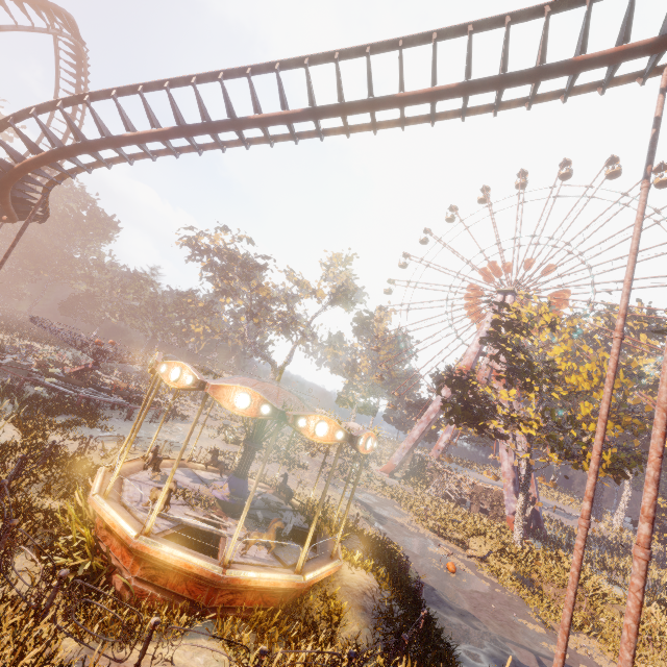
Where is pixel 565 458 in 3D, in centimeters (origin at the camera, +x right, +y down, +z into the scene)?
(1581, 849, 2273)

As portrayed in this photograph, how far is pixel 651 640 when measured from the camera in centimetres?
1448

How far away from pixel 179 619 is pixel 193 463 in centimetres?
717

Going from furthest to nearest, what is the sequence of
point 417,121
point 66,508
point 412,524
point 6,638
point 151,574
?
point 412,524 > point 417,121 > point 66,508 > point 151,574 > point 6,638

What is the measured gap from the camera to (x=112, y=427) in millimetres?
19453

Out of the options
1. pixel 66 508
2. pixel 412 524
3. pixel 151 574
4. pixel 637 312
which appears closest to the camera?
pixel 151 574

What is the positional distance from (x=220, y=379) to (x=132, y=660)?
6.65m

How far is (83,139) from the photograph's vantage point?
11539mm

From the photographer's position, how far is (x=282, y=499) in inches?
539

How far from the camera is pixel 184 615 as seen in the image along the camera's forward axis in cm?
729

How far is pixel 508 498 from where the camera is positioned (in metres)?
32.4

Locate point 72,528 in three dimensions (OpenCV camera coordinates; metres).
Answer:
(-6.37, 4.77, 8.13)

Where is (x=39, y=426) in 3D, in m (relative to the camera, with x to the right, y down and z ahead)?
(-13.10, 4.15, 14.84)

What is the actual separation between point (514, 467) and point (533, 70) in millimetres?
34524

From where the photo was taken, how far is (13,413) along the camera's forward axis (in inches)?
610

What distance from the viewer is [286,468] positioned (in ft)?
82.3

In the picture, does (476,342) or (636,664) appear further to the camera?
(476,342)

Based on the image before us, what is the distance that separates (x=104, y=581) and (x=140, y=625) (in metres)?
2.02

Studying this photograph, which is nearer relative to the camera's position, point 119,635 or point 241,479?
point 119,635

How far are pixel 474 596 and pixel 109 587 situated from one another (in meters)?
15.8

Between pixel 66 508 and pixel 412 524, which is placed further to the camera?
pixel 412 524

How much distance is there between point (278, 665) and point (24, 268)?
104 m

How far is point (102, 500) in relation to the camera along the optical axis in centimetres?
814
